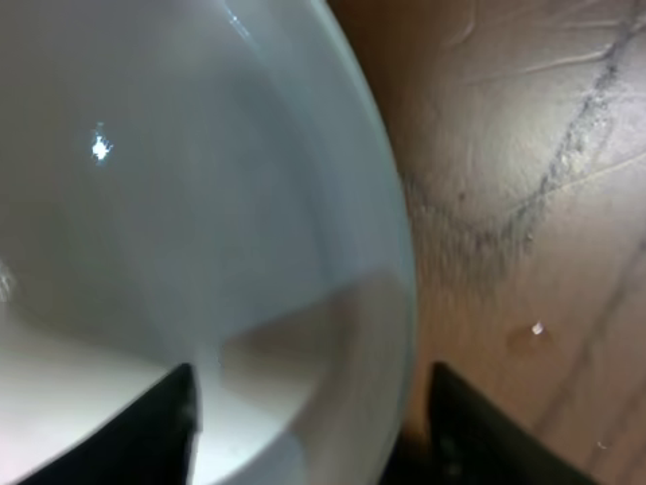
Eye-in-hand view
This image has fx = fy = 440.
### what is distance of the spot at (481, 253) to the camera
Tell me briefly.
About 10.2 cm from the camera.

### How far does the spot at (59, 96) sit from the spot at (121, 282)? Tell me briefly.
My estimate is 4.8 cm.

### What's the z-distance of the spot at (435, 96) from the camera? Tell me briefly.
8.6 cm.

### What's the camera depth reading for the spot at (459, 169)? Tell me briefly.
Its depth is about 9.2 cm.

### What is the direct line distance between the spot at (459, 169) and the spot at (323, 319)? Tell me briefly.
I get 4.8 cm.

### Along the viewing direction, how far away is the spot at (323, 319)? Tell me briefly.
It's about 11.0 cm away.

